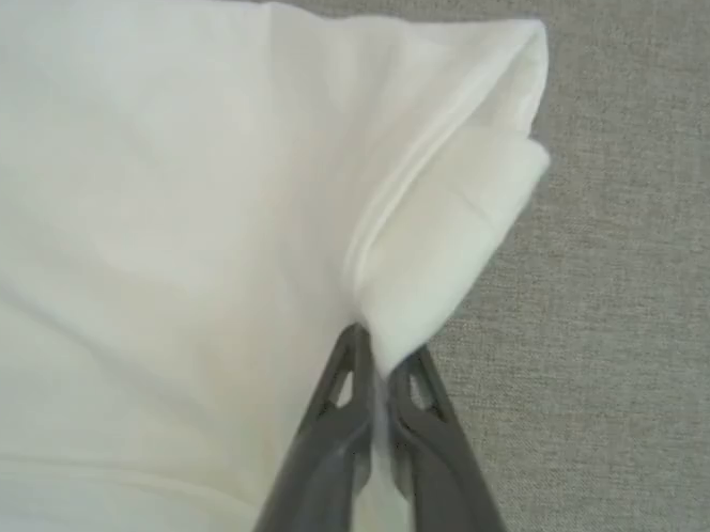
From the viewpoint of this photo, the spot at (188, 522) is 0.151m away.
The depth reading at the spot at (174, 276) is 0.155m.
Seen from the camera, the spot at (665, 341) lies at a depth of 0.154m.
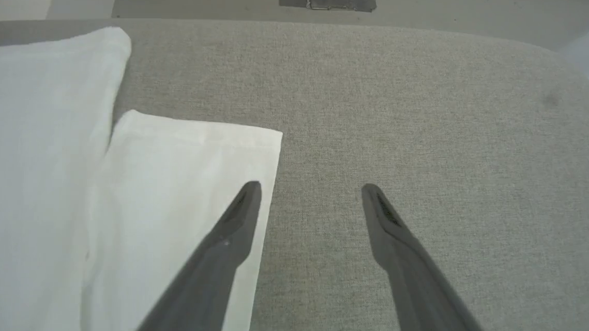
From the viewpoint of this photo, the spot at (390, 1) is 0.669m away.
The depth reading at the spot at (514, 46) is 0.228m.
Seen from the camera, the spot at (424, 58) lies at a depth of 0.210m.
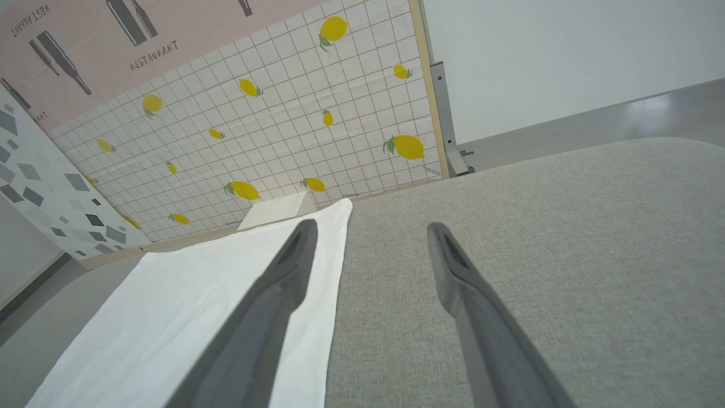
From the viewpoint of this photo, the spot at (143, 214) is 1.117m away.
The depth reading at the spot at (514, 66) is 0.858m.
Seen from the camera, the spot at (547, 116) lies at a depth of 0.940m.
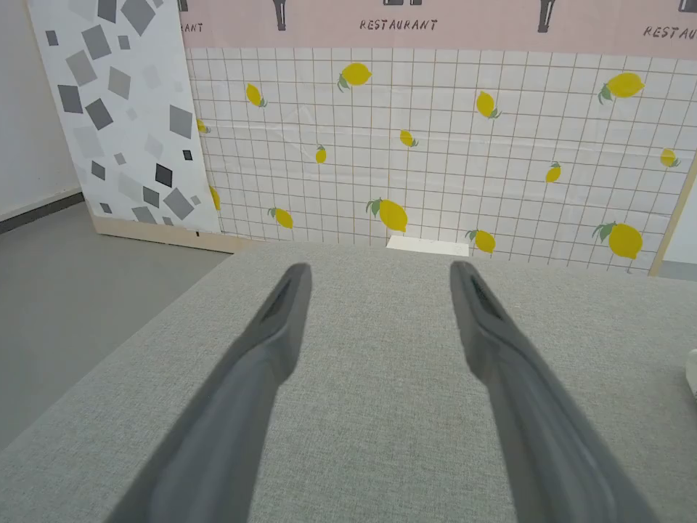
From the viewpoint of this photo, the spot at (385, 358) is 0.302m away.
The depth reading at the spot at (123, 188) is 1.256m.
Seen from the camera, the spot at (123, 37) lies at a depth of 0.981m.
